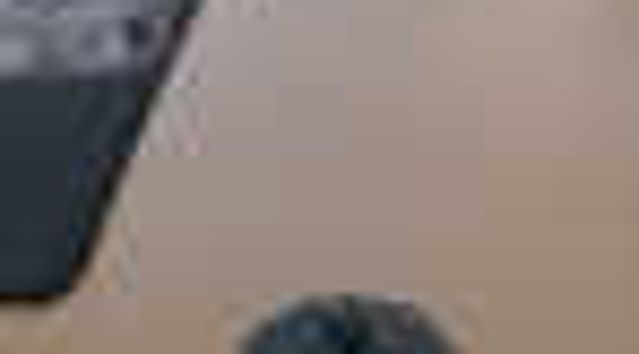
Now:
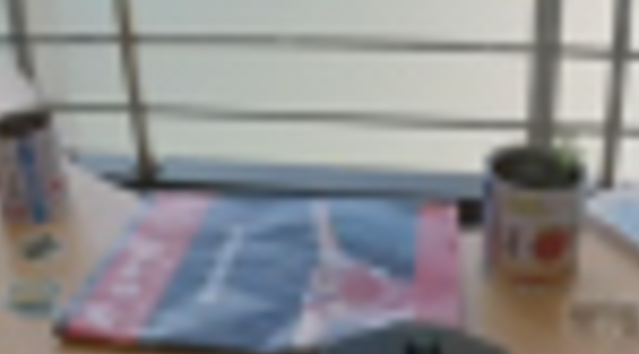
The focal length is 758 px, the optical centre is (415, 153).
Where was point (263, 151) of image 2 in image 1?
out of view
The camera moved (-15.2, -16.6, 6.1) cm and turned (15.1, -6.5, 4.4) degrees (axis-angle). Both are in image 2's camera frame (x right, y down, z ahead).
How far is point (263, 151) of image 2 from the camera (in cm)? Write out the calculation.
Match in image 1: out of view, so can't triangulate
Depth by eye ≈ 209.8 cm
